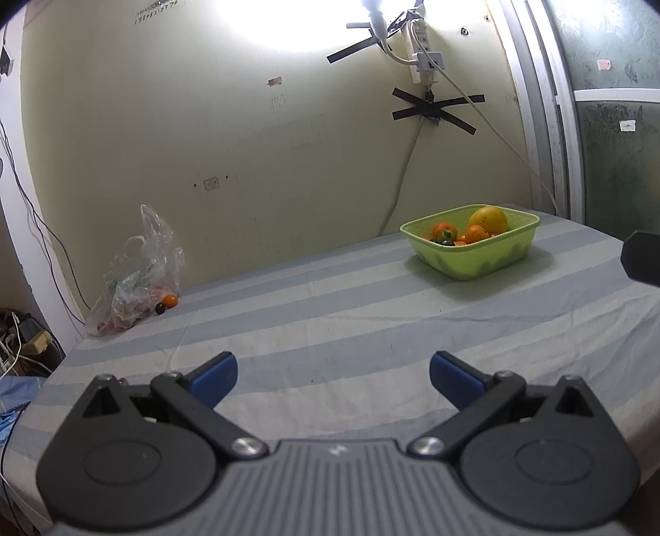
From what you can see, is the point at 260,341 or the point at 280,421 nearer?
the point at 280,421

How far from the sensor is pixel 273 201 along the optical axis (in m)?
0.646

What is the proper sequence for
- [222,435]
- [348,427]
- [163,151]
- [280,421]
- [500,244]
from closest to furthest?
[222,435]
[348,427]
[280,421]
[500,244]
[163,151]

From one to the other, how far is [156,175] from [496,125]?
2.679ft

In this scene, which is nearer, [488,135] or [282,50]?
[282,50]

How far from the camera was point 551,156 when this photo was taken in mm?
582

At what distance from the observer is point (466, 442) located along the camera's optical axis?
0.062 meters

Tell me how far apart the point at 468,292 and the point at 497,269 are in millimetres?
67

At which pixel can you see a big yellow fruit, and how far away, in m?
(488, 219), 0.409 m

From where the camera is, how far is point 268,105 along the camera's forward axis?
0.562 metres

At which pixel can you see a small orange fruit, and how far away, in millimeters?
(170, 300), 593 millimeters

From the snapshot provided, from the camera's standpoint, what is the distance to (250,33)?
0.487 metres

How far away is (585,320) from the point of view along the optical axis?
0.781 feet

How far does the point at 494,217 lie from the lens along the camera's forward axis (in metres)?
0.407

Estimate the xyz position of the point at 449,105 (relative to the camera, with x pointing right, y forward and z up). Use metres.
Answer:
(0.252, 0.578, 0.397)

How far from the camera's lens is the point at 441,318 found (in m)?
0.323

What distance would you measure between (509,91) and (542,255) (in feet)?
1.604

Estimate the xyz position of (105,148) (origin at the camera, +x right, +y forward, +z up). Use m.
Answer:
(-0.577, 0.546, 0.331)

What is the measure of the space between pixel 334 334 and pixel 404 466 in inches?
11.82
